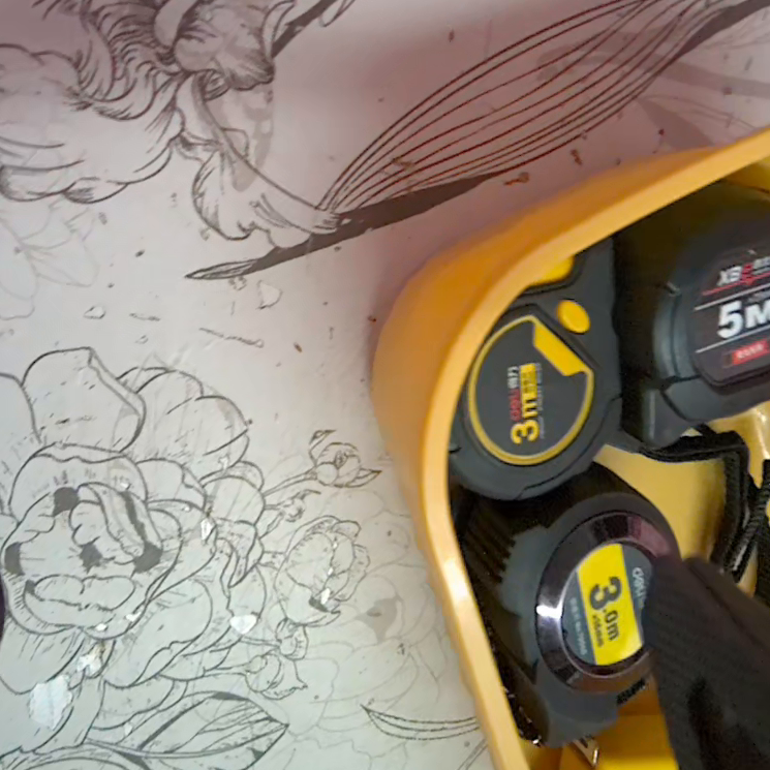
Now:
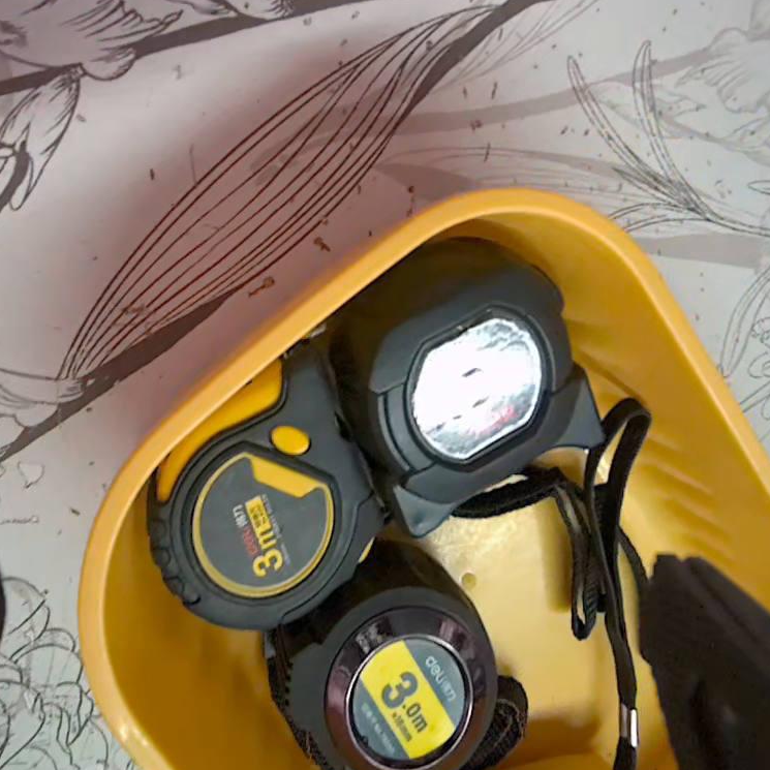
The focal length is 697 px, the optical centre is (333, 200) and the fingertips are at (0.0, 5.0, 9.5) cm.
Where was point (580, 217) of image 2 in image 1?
out of view
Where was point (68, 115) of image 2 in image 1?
out of view
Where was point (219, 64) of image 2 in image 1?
out of view
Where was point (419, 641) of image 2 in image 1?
[633, 549]
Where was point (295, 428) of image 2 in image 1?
[580, 306]
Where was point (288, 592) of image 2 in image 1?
[534, 467]
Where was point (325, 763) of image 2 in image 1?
[520, 650]
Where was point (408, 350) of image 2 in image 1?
[706, 260]
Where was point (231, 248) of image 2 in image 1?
[500, 133]
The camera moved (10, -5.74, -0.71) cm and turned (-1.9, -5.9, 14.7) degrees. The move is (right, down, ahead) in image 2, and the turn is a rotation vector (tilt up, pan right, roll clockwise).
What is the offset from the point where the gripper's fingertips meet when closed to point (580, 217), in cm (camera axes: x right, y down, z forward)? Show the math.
In image 1: out of view, so can't triangulate
Depth ≈ 17.2 cm
Right of the camera = (x − centre x) × depth ÷ focal length = (580 − 333) × 17.2 ÷ 697 = 6.1 cm
Down from the camera = (y − centre y) × depth ÷ focal length = (217 − 200) × 17.2 ÷ 697 = 0.4 cm
From the fingertips = (right, down, depth) − fingertips = (6.1, 0.4, 17.2) − (0.0, 5.0, 9.5) = (6.1, -4.6, 7.7) cm
Is that point where the fingertips would close? no
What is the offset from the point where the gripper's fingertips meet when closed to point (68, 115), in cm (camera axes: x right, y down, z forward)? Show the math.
In image 1: out of view, so can't triangulate
Depth ≈ 21.0 cm
Right of the camera ≈ -8.0 cm
Down from the camera ≈ -2.4 cm
From the fingertips = (right, down, depth) − fingertips = (-8.0, -2.4, 21.0) − (0.0, 5.0, 9.5) = (-8.0, -7.4, 11.5) cm
Is that point where the fingertips would close? no
